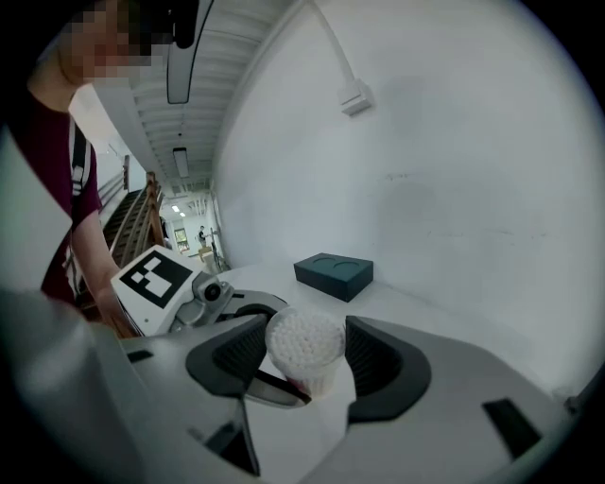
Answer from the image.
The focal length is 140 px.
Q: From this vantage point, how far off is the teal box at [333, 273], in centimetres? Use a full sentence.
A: From the lens, the teal box at [333, 273] is about 39.7 centimetres away.
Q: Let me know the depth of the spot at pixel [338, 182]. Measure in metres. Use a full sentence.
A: The range from the camera to the spot at pixel [338, 182] is 0.452 metres.
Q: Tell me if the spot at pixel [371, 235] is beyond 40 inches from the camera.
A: No.
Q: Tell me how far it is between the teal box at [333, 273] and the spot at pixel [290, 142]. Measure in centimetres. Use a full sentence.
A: The 3D distance between the teal box at [333, 273] and the spot at pixel [290, 142] comes to 60.3 centimetres.
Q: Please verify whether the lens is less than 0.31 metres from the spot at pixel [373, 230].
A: No.
